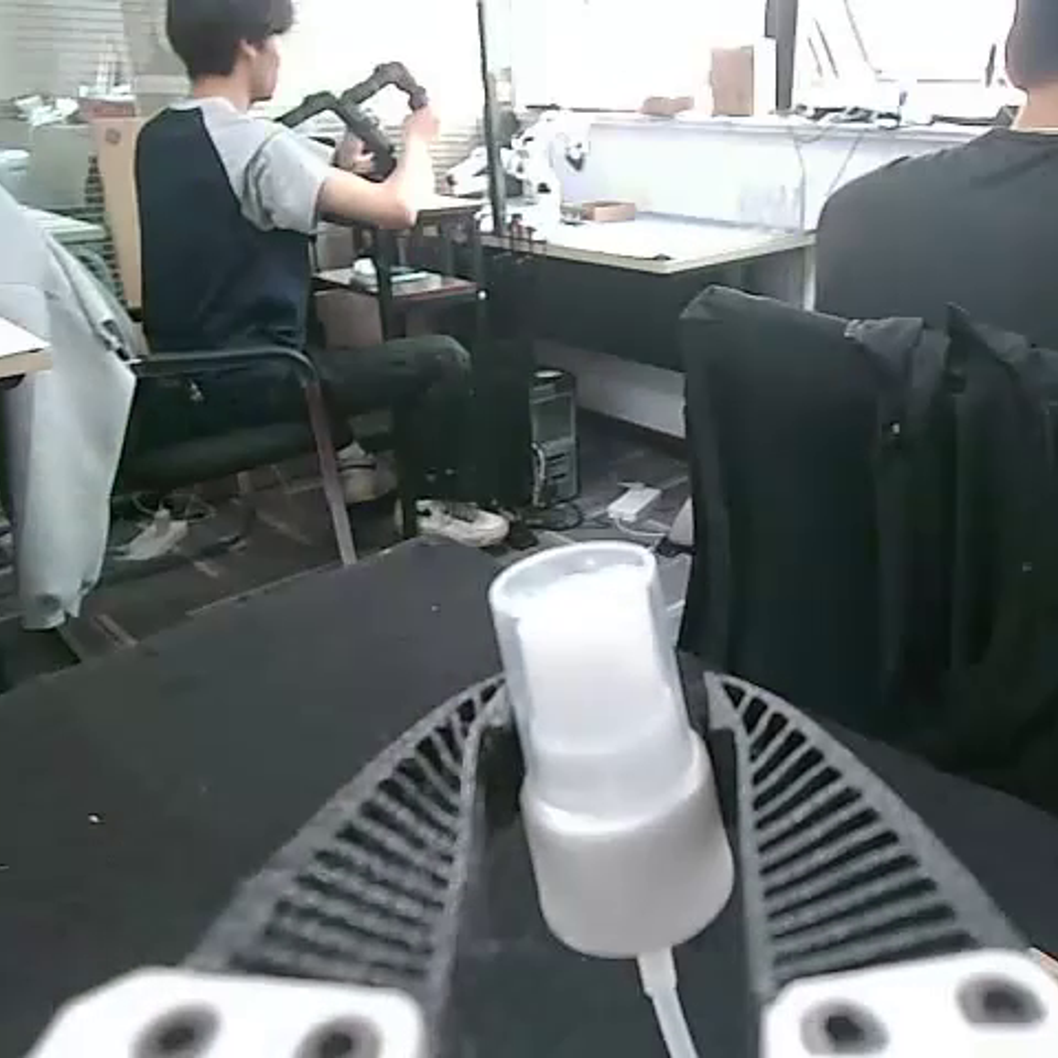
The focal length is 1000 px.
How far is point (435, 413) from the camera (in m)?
2.056
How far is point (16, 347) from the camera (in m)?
1.270
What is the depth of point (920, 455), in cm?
59.9
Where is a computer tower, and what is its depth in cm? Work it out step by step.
Pixel: (552, 386)
Edges: (552, 368), (557, 501)
Apparent span = √((557 - 552)² + (501 - 368)²) = 133 px
Actual span ≈ 30.5 cm
Depth = focal length · actual span / apparent span = 1000 · 30.5 / 133 = 229.3 cm
